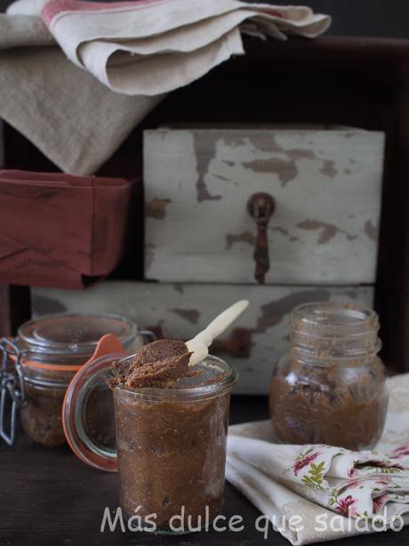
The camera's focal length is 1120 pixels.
**Question:** I'd like the distance from the camera to the glass jar filled with brown spread at [172, 445].
**Answer:** 26.2in

**Question:** Estimate depth: the orange rubber gasket at [49, 365].
**Answer:** 30.4in

**Question:** Say the depth of the white painted wooden box at [200, 311].
**Answer:** 34.4in

**Question:** If you measured straight from the white painted wooden box at [200, 311] to the glass jar lid at [72, 334] with a ruler, what would you get?
**Answer:** 4.6in

**Question:** closer one? the white wooden knife / the surface at [334, 220]
**Answer:** the white wooden knife

**Question:** If I'm looking through this camera, how far away is the glass jar lid at [72, 334]?
**Answer:** 31.6in

**Question:** Estimate the distance that separates the glass jar filled with brown spread at [172, 445] and the orange rubber gasket at [49, 365].
**Answer:** 5.7in

